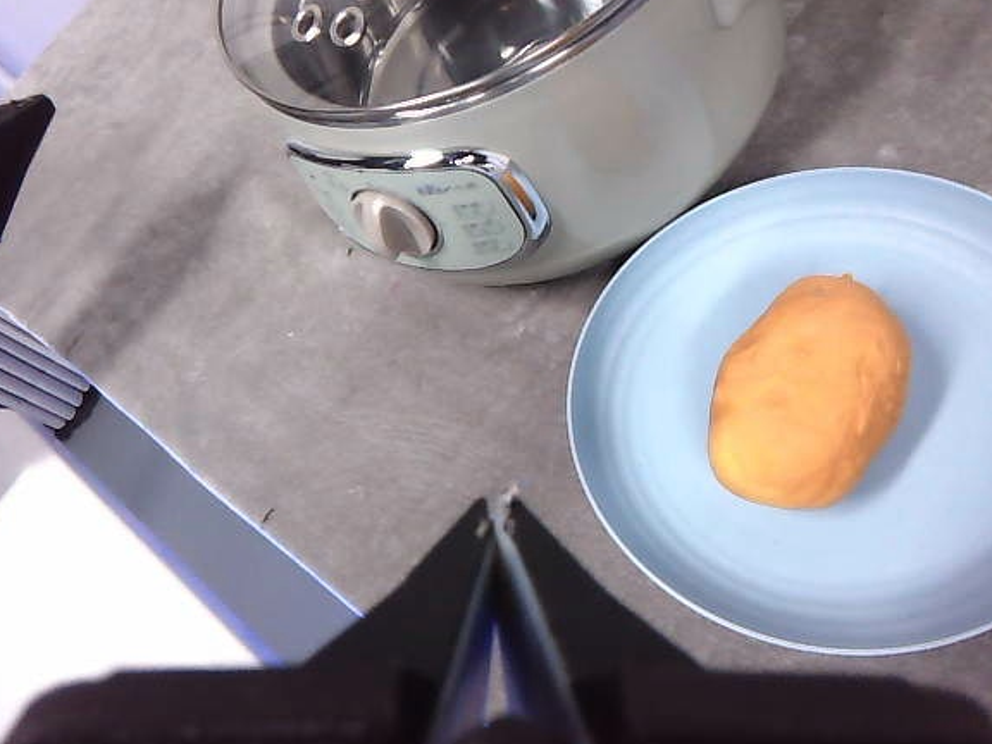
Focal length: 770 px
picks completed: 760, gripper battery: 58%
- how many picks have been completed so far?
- 760 picks
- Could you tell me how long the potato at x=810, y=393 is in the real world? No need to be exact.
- About 9 cm
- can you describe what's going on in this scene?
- a gripper is pointing at a tabletop with a plate that has one roundish, lumpy food item on it. next to the plate is a cooking pot with a knob on its front. part of something black and white shows at the left side.
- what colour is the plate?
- the plate is light blue.
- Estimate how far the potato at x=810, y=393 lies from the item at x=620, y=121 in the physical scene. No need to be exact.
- About 12 cm
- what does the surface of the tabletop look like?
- mottled grey, a bit like concrete
